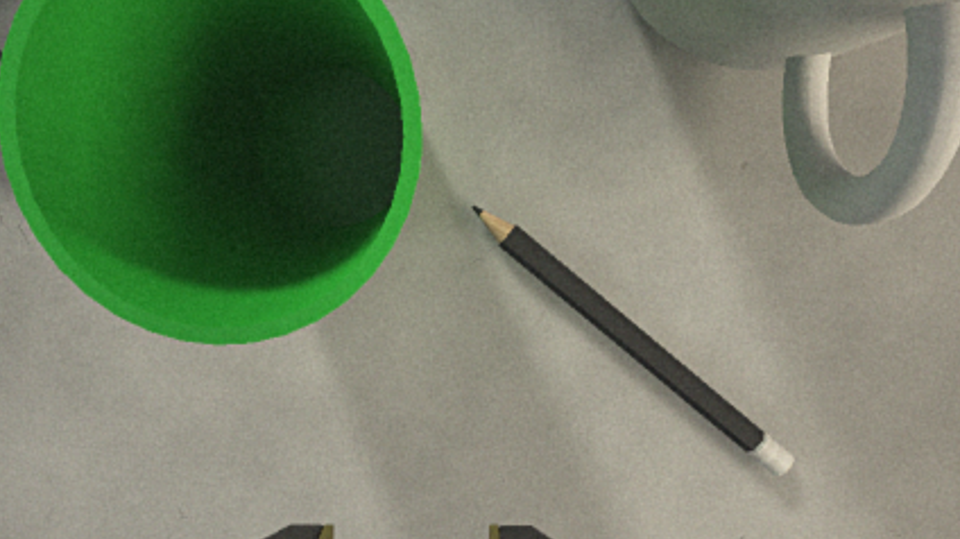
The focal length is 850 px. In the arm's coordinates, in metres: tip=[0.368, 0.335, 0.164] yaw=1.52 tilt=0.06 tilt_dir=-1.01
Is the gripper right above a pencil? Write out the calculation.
Pencil: pixel (637, 343)
Spot straight below the gripper: (448, 395)
Error right in the picture ≈ 0.053 m
Error up in the picture ≈ 0.018 m
Picture right, in the arm's axes = (cos(yaw), sin(yaw)) = (cos(1.52), sin(1.52)) = (0.051, 0.999)
Picture up, in the arm's axes = (-sin(yaw), cos(yaw)) = (-0.999, 0.051)
Move = error right × picture right + error up × picture up = 0.053 × (0.051, 0.999) + 0.018 × (-0.999, 0.051) = (-0.015, 0.054) m
Goal = tip + move = (0.368, 0.335) + (-0.015, 0.054) = (0.353, 0.389) m
Distance to move = √((-0.015)² + 0.054²) = 0.056 m
Lined up (within 0.02 m)? 0.056 ≥ 0.02, so no
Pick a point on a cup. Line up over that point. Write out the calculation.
Cup: pixel (209, 130)
Spot straight below the gripper: (448, 395)
Error right in the picture ≈ -0.055 m
Error up in the picture ≈ 0.074 m
Picture right, in the arm's axes = (cos(yaw), sin(yaw)) = (cos(1.52), sin(1.52)) = (0.051, 0.999)
Picture up, in the arm's axes = (-sin(yaw), cos(yaw)) = (-0.999, 0.051)
Move = error right × picture right + error up × picture up = -0.055 × (0.051, 0.999) + 0.074 × (-0.999, 0.051) = (-0.077, -0.051) m
Goal = tip + move = (0.368, 0.335) + (-0.077, -0.051) = (0.291, 0.284) m
Distance to move = √((-0.077)² + (-0.051)²) = 0.092 m
Lined up before the move (within 0.02 m)? 0.092 ≥ 0.02, so no
